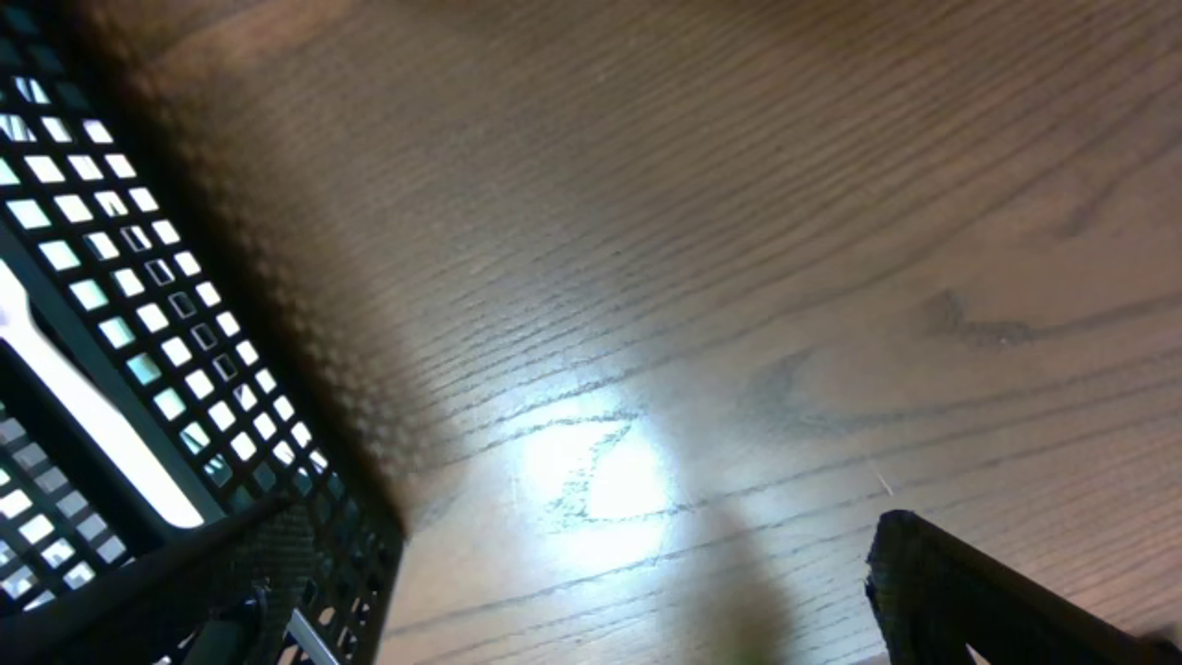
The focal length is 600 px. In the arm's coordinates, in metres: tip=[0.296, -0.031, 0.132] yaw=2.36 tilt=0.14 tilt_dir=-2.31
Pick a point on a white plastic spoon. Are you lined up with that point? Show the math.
White plastic spoon: pixel (96, 414)
Spot straight below the gripper: (590, 312)
Gap right in the image ≈ -0.201 m
Gap up in the image ≈ -0.042 m
Image right, in the arm's axes = (cos(yaw), sin(yaw)) = (cos(2.36), sin(2.36)) = (-0.710, 0.704)
Image up, in the arm's axes = (-sin(yaw), cos(yaw)) = (-0.704, -0.710)
Move = gap right · image right + gap up · image up = -0.201 · (-0.710, 0.704) + (-0.042) · (-0.704, -0.710) = (0.172, -0.112) m
Target = tip + move = (0.296, -0.031) + (0.172, -0.112) = (0.468, -0.143) m
Distance to move = √(0.172² + (-0.112)²) = 0.205 m
Lined up (within 0.02 m)? 0.205 ≥ 0.02, so no
